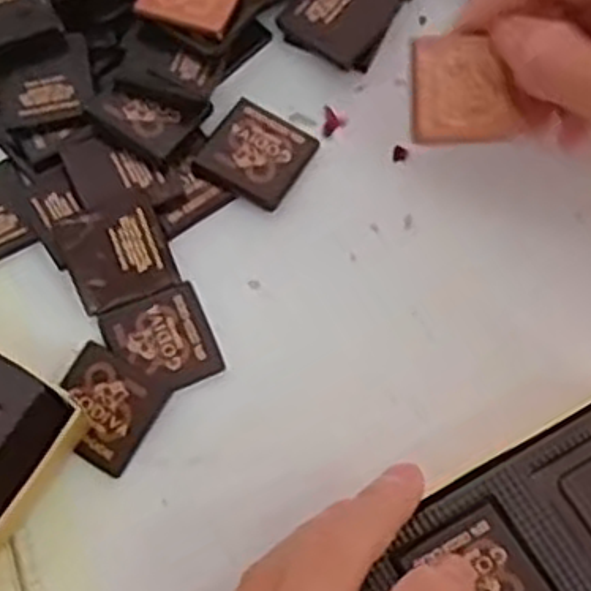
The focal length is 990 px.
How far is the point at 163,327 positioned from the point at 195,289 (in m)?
0.02

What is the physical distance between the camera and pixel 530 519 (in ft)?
0.92

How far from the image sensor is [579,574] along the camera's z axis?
27.4 centimetres

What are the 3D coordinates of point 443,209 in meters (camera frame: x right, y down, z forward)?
(0.052, -0.030, 0.349)

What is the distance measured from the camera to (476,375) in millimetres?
328

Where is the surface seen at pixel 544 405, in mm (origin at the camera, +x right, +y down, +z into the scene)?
(81, 36, 323)

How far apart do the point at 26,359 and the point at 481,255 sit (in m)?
0.16

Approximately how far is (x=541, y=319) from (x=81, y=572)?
0.566 feet

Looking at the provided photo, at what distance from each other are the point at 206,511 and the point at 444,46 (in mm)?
169

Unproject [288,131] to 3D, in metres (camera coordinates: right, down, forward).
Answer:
(-0.003, -0.058, 0.358)

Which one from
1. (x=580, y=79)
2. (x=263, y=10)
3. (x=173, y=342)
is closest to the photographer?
(x=580, y=79)

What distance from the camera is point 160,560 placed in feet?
1.00

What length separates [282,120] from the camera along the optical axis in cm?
36.1

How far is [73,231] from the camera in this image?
0.33 meters

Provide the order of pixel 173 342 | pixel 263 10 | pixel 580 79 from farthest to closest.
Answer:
pixel 263 10, pixel 173 342, pixel 580 79

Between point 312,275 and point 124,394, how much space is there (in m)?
0.08

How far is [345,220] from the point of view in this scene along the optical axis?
1.148 feet

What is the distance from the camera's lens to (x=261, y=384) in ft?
1.07

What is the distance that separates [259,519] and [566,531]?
94 millimetres

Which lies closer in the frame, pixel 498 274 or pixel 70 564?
pixel 70 564

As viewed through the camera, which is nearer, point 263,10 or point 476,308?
point 476,308

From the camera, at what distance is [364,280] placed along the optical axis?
341 millimetres

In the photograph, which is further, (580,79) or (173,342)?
(173,342)
